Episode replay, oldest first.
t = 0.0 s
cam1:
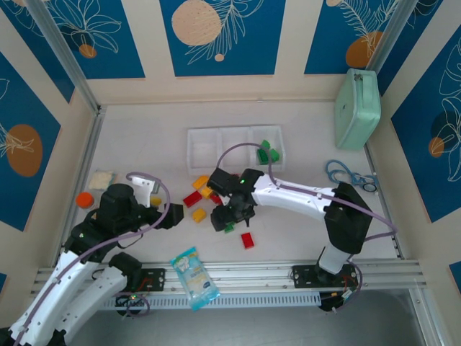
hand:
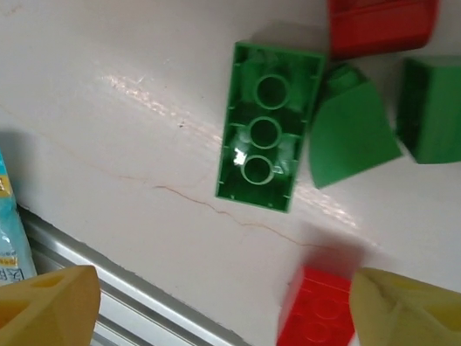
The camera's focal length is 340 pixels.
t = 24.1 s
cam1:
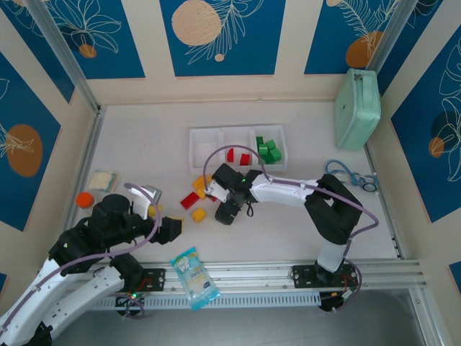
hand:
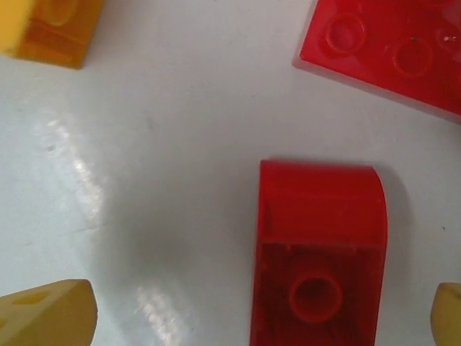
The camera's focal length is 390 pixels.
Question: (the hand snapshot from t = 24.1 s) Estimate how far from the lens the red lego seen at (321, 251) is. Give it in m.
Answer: 0.097

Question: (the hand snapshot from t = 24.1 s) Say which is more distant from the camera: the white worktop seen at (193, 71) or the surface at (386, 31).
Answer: white worktop seen at (193, 71)

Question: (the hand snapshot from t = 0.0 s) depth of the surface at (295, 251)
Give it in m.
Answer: 0.179

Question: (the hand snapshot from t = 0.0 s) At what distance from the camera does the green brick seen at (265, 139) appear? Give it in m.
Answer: 0.136

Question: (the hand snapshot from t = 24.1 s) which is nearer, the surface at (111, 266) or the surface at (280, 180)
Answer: surface at (280, 180)

